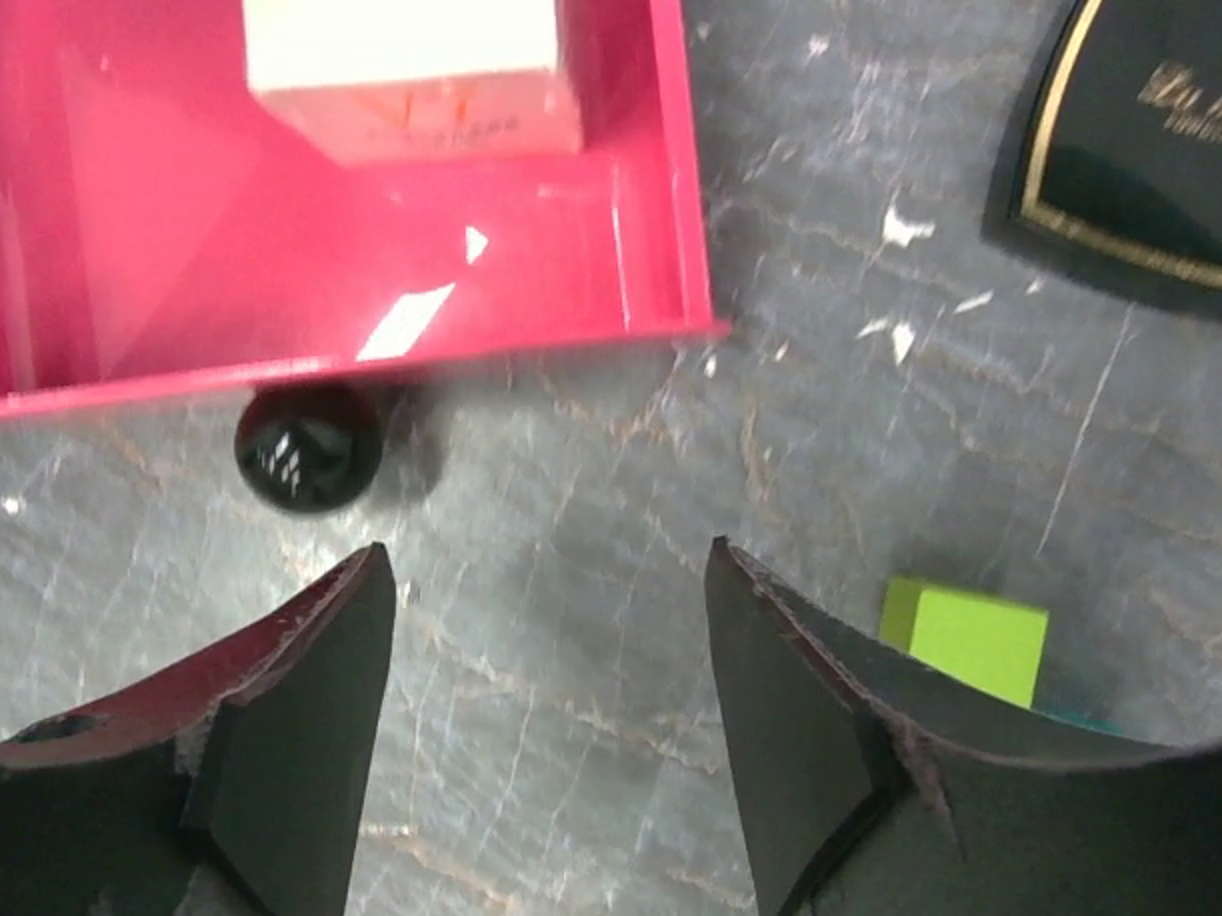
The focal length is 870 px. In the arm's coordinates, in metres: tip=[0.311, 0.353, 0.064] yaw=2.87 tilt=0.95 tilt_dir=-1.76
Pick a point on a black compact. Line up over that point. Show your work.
Black compact: at (1213, 155)
Going straight down, the gripper lands at: (577, 552)
Gap right in the image: about 0.127 m
Gap up in the image: about 0.078 m
Image right, in the arm's axes = (cos(yaw), sin(yaw)) = (cos(2.87), sin(2.87)) = (-0.963, 0.268)
Image up, in the arm's axes = (-sin(yaw), cos(yaw)) = (-0.268, -0.963)
Move = gap right * image right + gap up * image up = 0.127 * (-0.963, 0.268) + 0.078 * (-0.268, -0.963) = (-0.143, -0.041) m
New position = tip + move = (0.311, 0.353) + (-0.143, -0.041) = (0.168, 0.312) m
Length of the move = sqrt((-0.143)^2 + (-0.041)^2) = 0.149 m
Lined up before moving (within 0.02 m)? 0.149 >= 0.02, so no
